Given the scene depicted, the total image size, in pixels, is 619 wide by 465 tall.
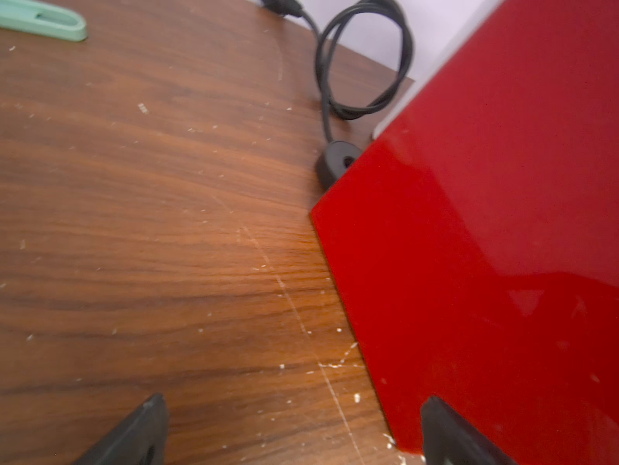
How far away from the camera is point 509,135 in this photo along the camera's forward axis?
0.404ft

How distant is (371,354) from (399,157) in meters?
0.123

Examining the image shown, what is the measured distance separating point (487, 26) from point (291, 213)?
0.493ft

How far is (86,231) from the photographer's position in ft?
0.454

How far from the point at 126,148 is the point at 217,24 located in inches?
7.66

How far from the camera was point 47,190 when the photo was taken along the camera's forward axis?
5.42 inches

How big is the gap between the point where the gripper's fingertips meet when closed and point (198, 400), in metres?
0.070

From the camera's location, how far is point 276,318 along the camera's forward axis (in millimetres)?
171

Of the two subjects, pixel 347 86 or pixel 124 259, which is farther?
pixel 347 86

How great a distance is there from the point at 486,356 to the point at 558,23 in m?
0.133

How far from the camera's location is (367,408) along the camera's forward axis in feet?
0.575

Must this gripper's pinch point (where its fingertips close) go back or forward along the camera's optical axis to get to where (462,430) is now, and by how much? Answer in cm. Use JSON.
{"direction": "back", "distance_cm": 2.1}

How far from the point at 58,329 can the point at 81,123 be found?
4.93 inches

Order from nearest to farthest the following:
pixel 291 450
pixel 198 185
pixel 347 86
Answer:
pixel 291 450 → pixel 198 185 → pixel 347 86

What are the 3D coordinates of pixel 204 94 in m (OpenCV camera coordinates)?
(-0.094, -0.114, 0.230)

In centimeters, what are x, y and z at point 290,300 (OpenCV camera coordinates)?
(-1.4, 4.6, 18.2)

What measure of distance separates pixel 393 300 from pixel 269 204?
0.114 metres

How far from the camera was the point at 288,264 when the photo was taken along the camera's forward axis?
0.195 metres

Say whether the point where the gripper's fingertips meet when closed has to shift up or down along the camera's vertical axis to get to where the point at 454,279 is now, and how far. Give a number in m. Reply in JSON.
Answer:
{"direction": "up", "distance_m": 0.031}

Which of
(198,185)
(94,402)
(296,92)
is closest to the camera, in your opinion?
(94,402)

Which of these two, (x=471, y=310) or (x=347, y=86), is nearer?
(x=471, y=310)

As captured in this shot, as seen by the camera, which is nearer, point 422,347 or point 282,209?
point 422,347

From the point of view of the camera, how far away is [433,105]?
0.482 feet

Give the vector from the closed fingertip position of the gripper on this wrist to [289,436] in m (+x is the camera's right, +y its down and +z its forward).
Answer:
(-0.005, 0.055, 0.051)

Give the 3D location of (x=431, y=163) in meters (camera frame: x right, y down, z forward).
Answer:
(0.066, -0.035, 0.148)

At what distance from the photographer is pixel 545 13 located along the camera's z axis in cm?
11.3

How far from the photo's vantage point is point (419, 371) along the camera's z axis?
0.156 m
